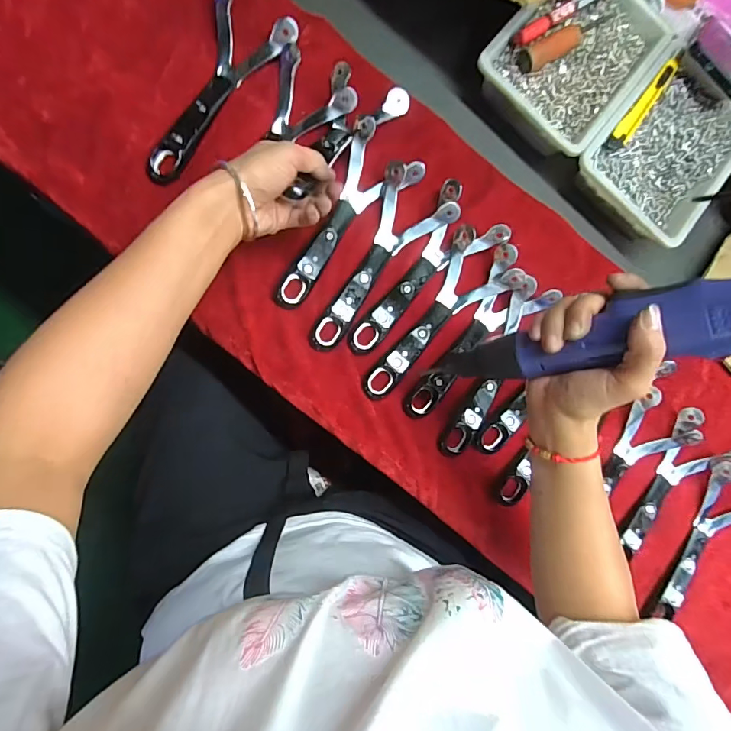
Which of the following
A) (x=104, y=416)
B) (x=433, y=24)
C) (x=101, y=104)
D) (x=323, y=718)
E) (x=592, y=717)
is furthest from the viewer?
(x=433, y=24)

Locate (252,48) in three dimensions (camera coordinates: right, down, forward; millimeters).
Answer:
(-116, -326, 453)

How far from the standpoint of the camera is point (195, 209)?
318mm

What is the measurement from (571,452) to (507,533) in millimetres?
170

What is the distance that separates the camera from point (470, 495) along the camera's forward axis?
476mm

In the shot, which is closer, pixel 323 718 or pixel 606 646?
pixel 323 718

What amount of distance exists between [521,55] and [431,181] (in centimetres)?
15.3

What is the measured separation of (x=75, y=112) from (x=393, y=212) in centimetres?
31.7

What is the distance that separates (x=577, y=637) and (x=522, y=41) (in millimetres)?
550

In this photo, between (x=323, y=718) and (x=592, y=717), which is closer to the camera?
(x=323, y=718)

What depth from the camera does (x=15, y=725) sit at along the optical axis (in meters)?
0.171

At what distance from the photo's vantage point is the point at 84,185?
41.9cm

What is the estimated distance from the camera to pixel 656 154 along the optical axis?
515 millimetres

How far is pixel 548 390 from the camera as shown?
347 millimetres

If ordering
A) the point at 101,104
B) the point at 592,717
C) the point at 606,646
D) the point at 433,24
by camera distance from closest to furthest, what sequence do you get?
the point at 592,717
the point at 606,646
the point at 101,104
the point at 433,24

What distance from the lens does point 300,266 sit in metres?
0.442

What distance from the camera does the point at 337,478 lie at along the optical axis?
63.1cm

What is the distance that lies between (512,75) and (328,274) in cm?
28.5

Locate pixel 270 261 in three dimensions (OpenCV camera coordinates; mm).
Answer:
(-95, -104, 447)

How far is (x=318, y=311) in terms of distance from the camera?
45.2 centimetres

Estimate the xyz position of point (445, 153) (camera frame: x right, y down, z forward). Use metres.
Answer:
(0.087, -0.230, 0.482)

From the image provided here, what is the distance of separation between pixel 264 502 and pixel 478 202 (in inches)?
16.22
